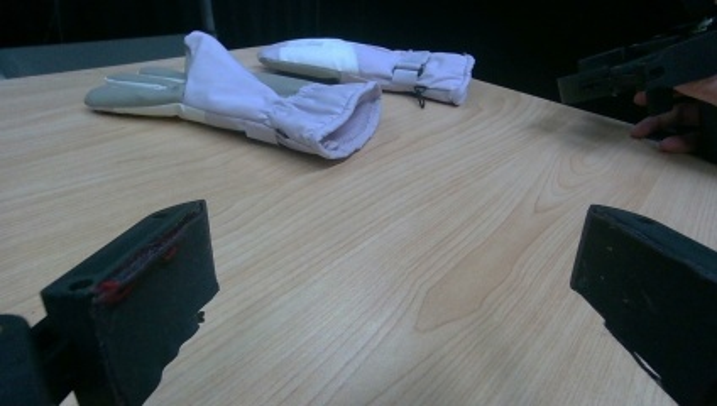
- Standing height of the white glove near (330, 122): 5.4 cm
